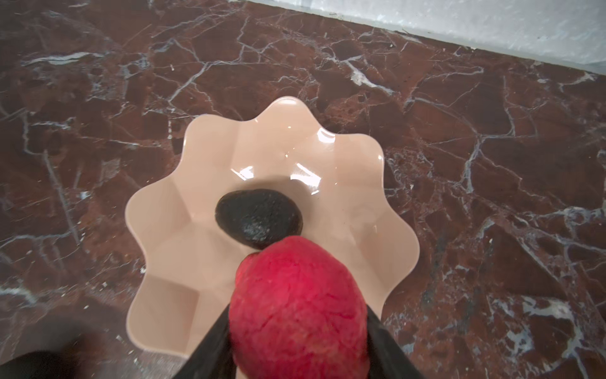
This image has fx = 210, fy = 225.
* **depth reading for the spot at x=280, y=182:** 25.4 centimetres
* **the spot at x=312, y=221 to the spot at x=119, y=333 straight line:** 23.2 centimetres
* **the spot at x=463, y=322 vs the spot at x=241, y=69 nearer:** the spot at x=463, y=322
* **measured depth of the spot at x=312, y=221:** 24.5 centimetres
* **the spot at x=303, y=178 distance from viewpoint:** 25.1 centimetres
